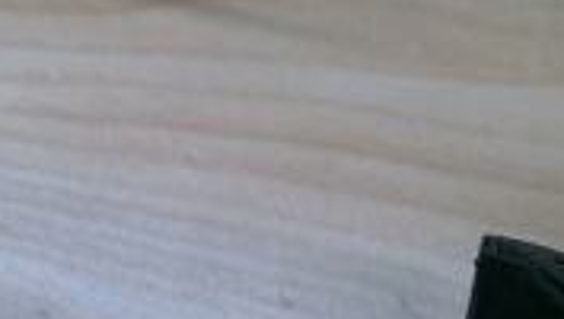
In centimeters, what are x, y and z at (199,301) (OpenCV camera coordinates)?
(-1.4, 2.4, 11.8)

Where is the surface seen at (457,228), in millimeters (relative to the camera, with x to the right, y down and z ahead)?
(31, 13, 136)

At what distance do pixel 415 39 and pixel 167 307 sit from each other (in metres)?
0.084

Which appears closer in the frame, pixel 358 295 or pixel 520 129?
pixel 358 295

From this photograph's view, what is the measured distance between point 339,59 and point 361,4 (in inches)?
0.72

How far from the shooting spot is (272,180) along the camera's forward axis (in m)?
0.135

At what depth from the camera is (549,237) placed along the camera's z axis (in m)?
0.138

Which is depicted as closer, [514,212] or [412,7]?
[514,212]

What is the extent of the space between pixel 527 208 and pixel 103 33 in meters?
0.092

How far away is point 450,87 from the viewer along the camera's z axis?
157mm

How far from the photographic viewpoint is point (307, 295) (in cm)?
12.2

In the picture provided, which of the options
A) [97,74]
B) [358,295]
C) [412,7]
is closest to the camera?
[358,295]

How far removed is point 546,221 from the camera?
0.140m

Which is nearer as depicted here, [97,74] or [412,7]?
[97,74]

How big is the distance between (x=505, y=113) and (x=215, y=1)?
0.215 ft

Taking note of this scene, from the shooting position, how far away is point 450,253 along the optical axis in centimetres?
13.2

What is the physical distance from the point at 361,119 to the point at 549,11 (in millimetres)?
57

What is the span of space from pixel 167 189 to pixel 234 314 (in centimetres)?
2.8

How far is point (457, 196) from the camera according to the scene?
0.461 ft

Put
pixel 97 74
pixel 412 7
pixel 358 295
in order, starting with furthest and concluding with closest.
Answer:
pixel 412 7 > pixel 97 74 > pixel 358 295

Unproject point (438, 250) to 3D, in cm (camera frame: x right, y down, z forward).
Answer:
(2.7, 1.7, 13.2)

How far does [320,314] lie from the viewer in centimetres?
12.1

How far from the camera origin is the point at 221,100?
5.72 inches
